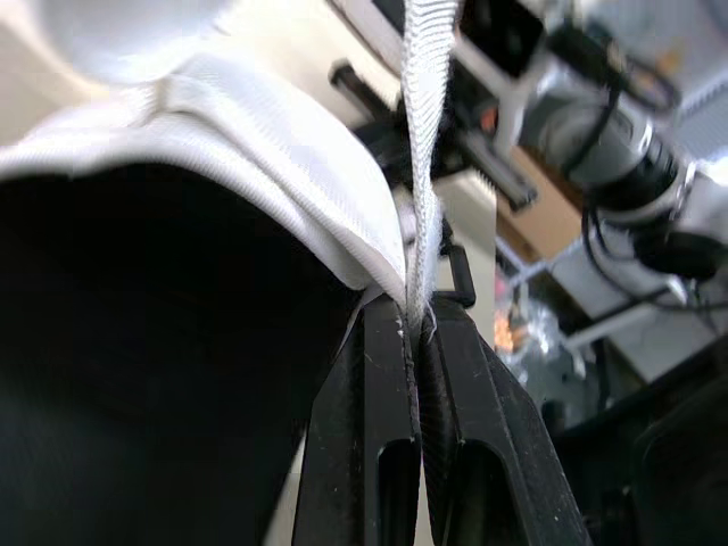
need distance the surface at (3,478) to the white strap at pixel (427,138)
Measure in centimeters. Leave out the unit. 10.9
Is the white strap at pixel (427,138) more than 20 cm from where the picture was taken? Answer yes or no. no
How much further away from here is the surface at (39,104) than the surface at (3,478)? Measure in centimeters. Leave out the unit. 5.2
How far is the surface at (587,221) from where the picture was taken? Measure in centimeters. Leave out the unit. 35.2
